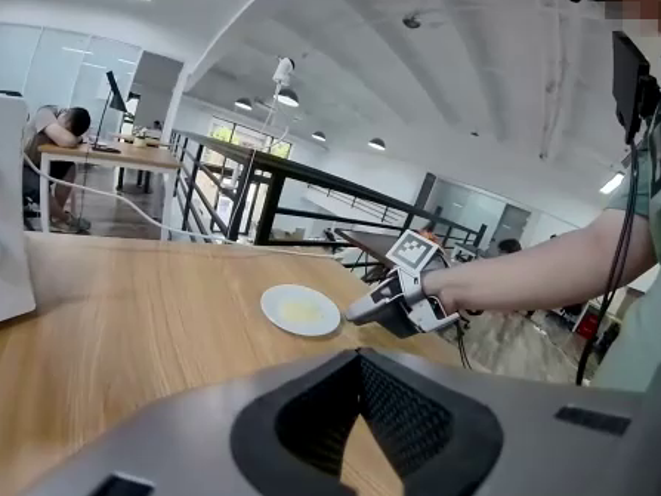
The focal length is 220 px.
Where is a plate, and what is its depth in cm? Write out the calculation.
Location: (297, 310)
Endpoints: (261, 297), (338, 323)
Span in pixels = sqrt((338 - 261)^2 + (323 - 297)^2) = 81 px
Physical span: about 15.2 cm
Depth = focal length * physical span / span in pixels = 220 * 15.2 / 81 = 41.3 cm
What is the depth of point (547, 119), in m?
2.799
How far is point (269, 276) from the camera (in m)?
0.488
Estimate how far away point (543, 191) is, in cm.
437.4
